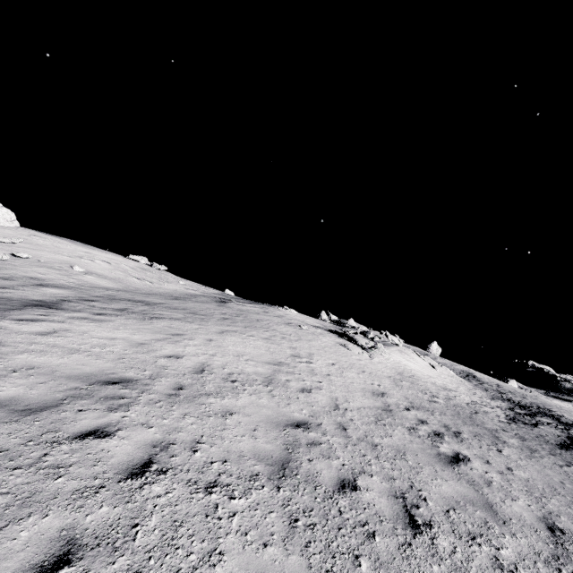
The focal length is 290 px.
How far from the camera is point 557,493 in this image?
6867 mm

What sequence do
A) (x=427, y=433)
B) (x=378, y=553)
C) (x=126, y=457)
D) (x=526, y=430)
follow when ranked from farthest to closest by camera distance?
(x=526, y=430)
(x=427, y=433)
(x=126, y=457)
(x=378, y=553)

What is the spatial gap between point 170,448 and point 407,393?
35.6ft

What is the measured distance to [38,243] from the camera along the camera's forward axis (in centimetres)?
1825

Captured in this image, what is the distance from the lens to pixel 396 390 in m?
12.3

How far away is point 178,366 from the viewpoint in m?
7.99

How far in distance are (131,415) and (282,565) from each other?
136 inches

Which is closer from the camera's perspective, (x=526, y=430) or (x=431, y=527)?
(x=431, y=527)

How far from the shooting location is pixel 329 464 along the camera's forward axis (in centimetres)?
539

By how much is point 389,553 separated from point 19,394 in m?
6.21

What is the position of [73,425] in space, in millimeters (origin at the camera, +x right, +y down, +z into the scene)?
(-3308, 2166, 4457)

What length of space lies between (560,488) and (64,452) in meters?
10.9

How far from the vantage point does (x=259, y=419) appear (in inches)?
250

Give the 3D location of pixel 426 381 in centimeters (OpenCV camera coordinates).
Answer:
(770, 524, 1575)

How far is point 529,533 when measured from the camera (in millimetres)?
4988

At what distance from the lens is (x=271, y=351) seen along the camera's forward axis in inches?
469

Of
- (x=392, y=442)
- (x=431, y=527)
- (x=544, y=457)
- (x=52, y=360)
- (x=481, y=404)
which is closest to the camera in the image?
(x=431, y=527)

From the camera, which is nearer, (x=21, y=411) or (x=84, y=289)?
(x=21, y=411)

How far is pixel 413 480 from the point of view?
5641mm

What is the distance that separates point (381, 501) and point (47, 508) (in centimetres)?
458

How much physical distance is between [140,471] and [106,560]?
1.23 m

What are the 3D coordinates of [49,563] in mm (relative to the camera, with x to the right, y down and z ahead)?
(-2113, 2473, 2557)
